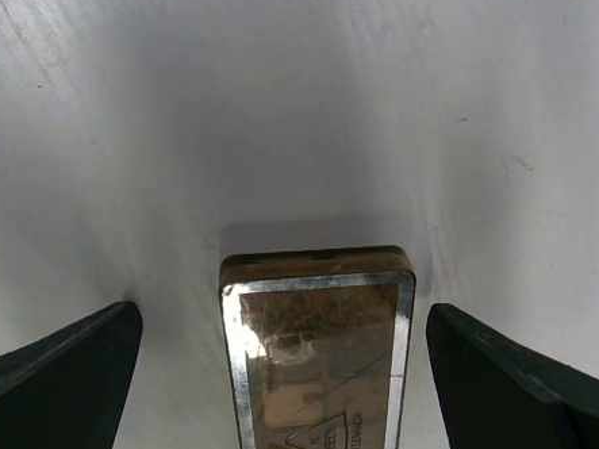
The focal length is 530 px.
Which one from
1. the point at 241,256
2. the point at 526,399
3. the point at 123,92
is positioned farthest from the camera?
the point at 241,256

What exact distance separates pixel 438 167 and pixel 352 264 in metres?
0.033

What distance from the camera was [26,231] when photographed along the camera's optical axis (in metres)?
0.134

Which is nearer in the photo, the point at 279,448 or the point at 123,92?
the point at 123,92

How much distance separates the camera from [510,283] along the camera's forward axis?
0.509 feet

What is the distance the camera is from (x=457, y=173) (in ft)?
0.447

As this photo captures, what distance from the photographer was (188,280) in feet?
0.477

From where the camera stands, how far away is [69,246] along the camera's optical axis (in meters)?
0.137

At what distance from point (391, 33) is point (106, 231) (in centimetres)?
8.5

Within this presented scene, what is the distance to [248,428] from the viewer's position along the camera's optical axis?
16.0 centimetres

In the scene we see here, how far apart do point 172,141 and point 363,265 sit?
0.057 meters

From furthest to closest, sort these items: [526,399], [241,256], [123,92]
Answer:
[241,256]
[123,92]
[526,399]

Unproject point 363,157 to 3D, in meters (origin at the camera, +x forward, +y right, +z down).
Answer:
(0.132, 0.016, -0.016)

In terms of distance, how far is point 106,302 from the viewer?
0.480 feet

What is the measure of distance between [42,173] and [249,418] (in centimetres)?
9.1

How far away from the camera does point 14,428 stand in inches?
3.30

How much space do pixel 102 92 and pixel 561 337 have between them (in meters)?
0.153

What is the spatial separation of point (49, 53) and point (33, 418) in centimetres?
7.5

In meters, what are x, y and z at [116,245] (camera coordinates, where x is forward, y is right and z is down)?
(0.138, -0.048, 0.006)

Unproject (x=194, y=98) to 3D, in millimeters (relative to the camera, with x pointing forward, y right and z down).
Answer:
(121, -24, -29)

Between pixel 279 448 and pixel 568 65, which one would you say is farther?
pixel 279 448

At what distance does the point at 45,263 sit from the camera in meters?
0.139

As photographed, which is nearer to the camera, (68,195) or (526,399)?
(526,399)
